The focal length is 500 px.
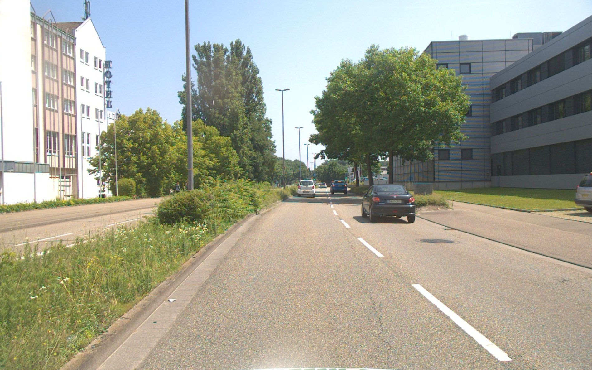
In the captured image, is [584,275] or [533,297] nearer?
[533,297]

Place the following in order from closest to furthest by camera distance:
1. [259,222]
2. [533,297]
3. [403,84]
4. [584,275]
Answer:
[533,297] < [584,275] < [259,222] < [403,84]

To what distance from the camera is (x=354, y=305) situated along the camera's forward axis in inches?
248

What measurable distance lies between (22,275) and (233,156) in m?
73.8

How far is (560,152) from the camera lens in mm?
38399

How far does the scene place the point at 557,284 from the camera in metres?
7.54

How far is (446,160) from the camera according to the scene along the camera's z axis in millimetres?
54291

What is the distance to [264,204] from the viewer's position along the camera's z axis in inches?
1018

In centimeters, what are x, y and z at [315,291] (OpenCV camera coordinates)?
(27, 143, 708)

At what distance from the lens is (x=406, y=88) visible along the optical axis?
38.9 metres

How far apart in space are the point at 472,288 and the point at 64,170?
52747 mm

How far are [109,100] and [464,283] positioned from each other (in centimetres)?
6058

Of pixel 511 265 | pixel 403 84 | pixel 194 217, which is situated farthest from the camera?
pixel 403 84

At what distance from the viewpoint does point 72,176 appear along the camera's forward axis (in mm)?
54279

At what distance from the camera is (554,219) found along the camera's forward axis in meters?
17.4

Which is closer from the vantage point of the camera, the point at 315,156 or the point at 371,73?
the point at 371,73

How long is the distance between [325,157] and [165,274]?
70453 millimetres

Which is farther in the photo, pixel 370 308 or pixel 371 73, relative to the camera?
pixel 371 73

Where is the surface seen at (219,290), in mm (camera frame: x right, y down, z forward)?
(-1070, 1416, 7104)

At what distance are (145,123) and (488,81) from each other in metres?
36.3

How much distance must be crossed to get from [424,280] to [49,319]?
5.47m

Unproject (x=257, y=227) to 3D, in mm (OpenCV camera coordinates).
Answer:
(-1260, 1338, 16602)

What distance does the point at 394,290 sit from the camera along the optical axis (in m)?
7.18
